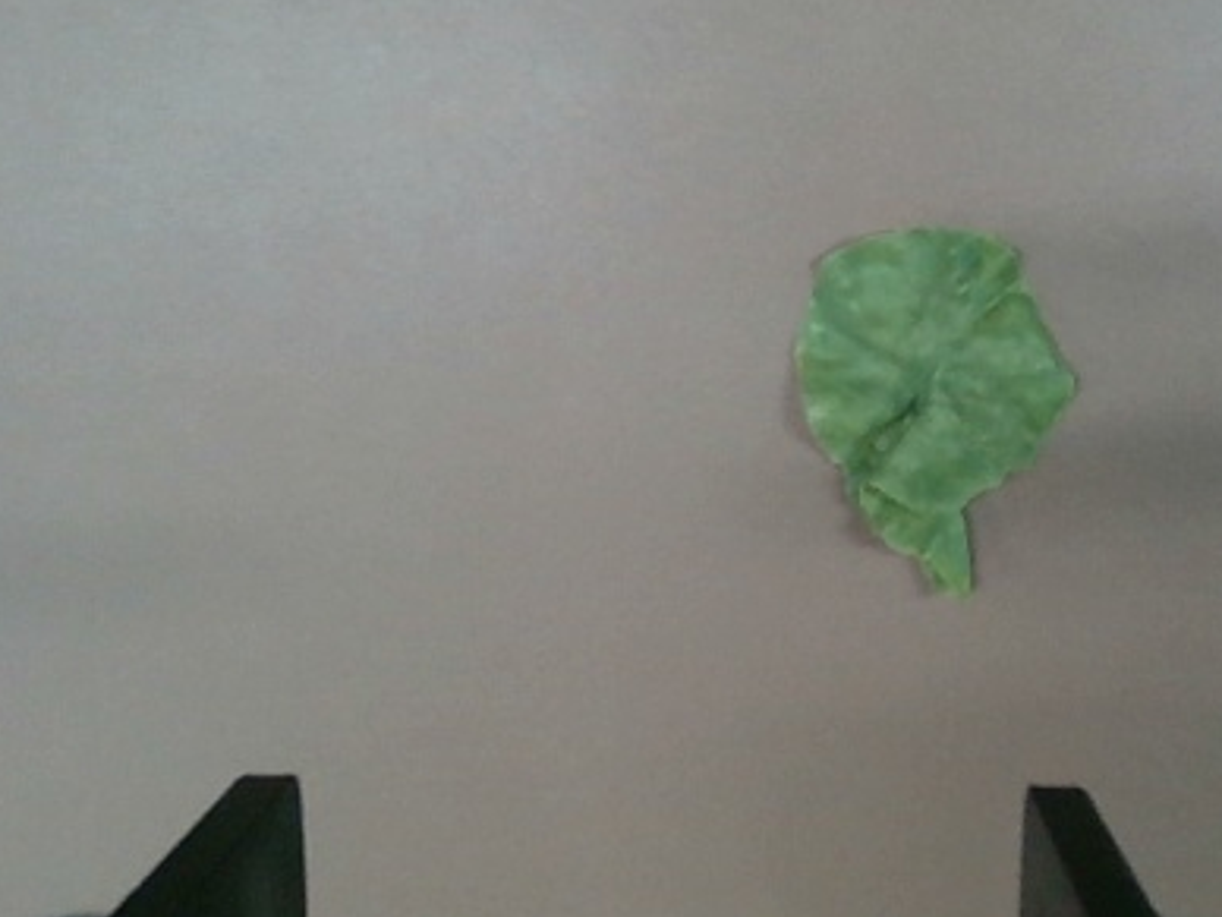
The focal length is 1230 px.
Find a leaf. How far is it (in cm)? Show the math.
Position in the image: (933, 379)
Endpoints: (830, 454), (1055, 348)
Apparent span = sqrt((1055 - 830)**2 + (454 - 348)**2) = 249 px
True span ~ 10.0 cm
Depth = focal length * true span / apparent span = 1230 * 10.0 / 249 = 49.4 cm
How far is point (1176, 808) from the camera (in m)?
0.527
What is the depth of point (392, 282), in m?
0.494
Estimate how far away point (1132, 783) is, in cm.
52.6
